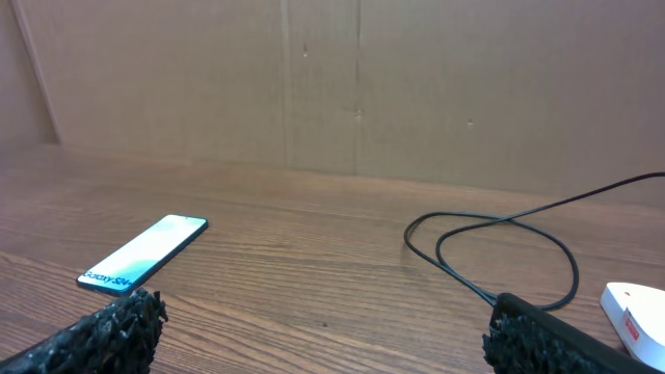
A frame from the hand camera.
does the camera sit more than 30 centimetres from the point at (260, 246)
yep

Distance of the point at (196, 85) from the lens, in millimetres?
approximately 701 millimetres

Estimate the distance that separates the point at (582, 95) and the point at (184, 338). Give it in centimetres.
approximately 61.4 centimetres

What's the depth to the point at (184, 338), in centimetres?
approximately 31.6 centimetres

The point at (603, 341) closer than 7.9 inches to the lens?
nope

